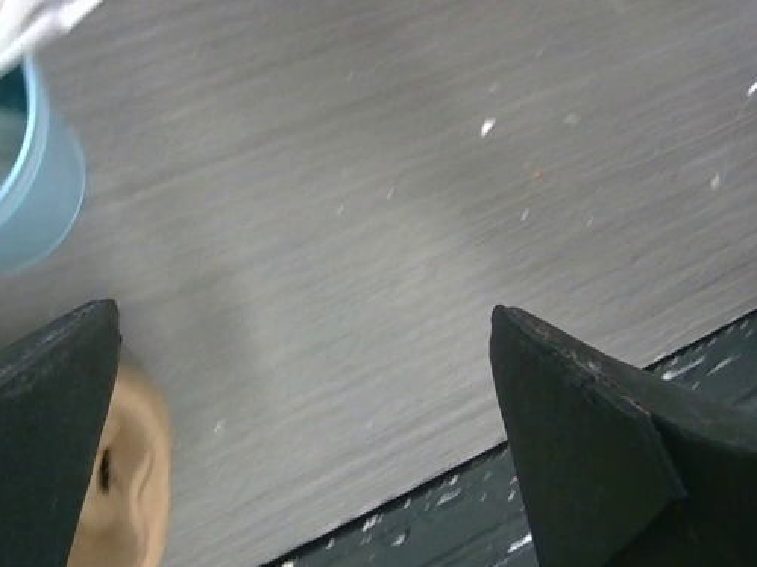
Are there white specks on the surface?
Yes, several.
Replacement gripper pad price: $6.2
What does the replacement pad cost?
The replacement gripper pad costs $6.2.
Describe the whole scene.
Two dark gripper fingers reach over a grey, wood-grained surface dotted with small white specks. A light-blue cup-like container is partly visible at the upper left, with something white above it, and a tan rounded object sits at the lower left behind a finger. A dark, scuffed area runs along the lower right.
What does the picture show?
It shows a gripper's view of a grey surface with white specks, a light-blue cup-like container and a tan object partly in view at the left.
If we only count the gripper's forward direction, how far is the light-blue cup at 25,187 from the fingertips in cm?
8cm
